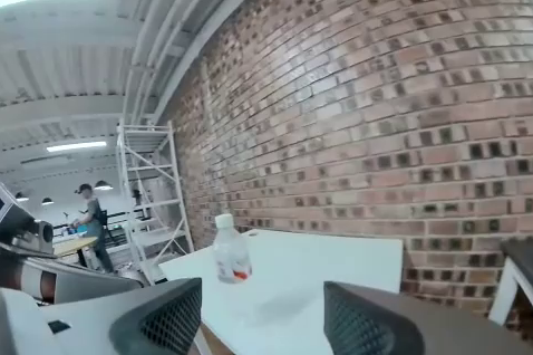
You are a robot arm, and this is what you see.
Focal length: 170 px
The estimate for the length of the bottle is one hundred twenty-six millimetres.
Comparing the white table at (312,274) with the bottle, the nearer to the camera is the bottle.
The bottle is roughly sixty-five millimetres across.
